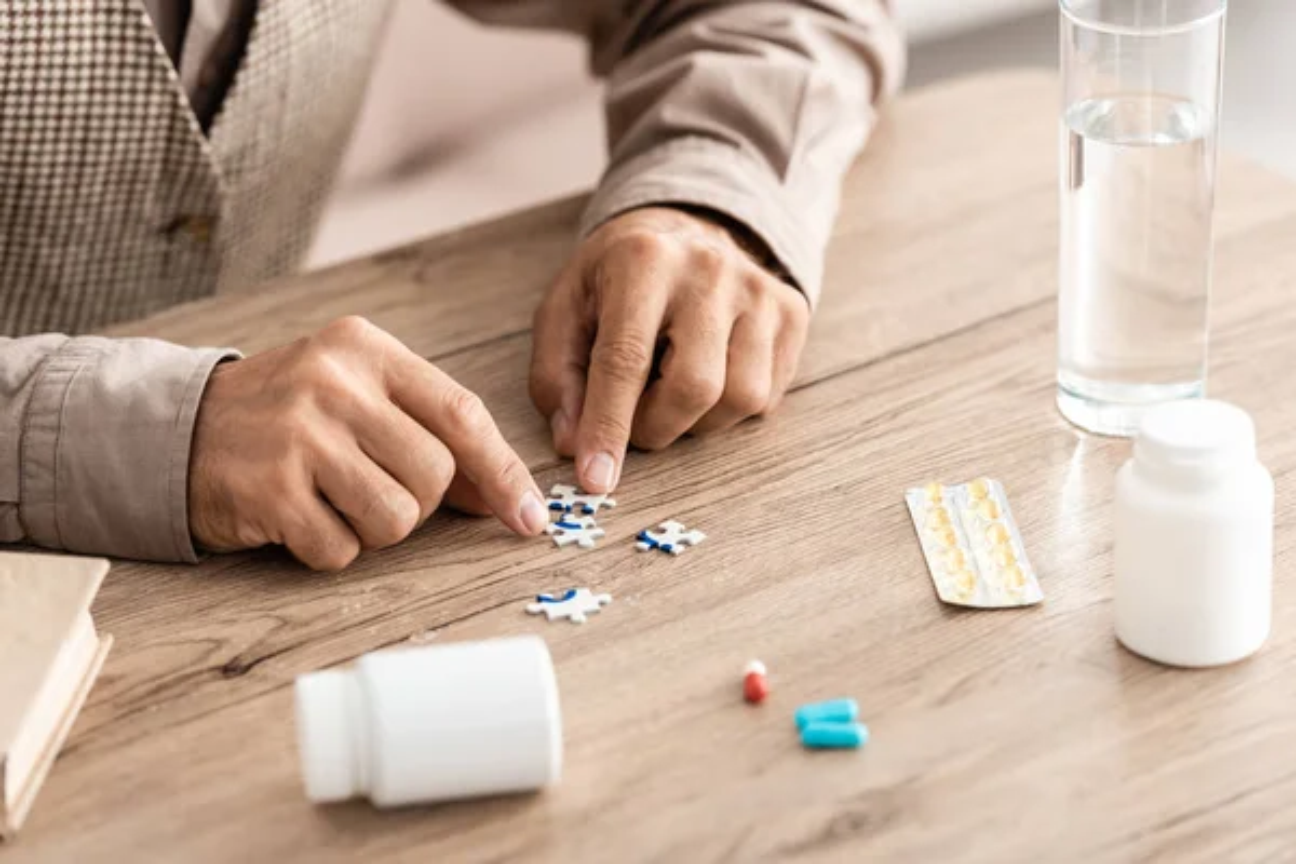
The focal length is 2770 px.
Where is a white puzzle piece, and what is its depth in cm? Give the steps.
Position in the image: (569, 605)
Opposite edges: (528, 608), (610, 601)
Span in pixels = sqrt((610 - 528)^2 + (608 - 601)^2) = 82 px
True span: about 2.7 cm
Depth = focal length * true span / span in pixels = 2770 * 2.7 / 82 = 91.2 cm
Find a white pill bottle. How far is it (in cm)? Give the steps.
Position in the image: (1195, 538)
Opposite edges: (1191, 664), (1197, 400)
Span in pixels = sqrt((1197 - 1191)^2 + (664 - 400)^2) = 264 px
True span: about 8.1 cm
Depth = focal length * true span / span in pixels = 2770 * 8.1 / 264 = 85.0 cm
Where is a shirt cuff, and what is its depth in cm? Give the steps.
Position in the image: (718, 193)
Opposite edges: (616, 165), (824, 243)
Span in pixels = sqrt((824 - 616)^2 + (243 - 165)^2) = 222 px
True span: about 8.8 cm
Depth = focal length * true span / span in pixels = 2770 * 8.8 / 222 = 109.8 cm
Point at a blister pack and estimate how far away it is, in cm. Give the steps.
Position in the image: (973, 545)
Opposite edges: (929, 484), (1018, 605)
Span in pixels = sqrt((1018 - 929)^2 + (605 - 484)^2) = 150 px
True span: about 5.1 cm
Depth = focal length * true span / span in pixels = 2770 * 5.1 / 150 = 94.2 cm
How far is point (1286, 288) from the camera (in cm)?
108.7
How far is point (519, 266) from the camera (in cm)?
115.1
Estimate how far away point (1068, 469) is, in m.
0.978
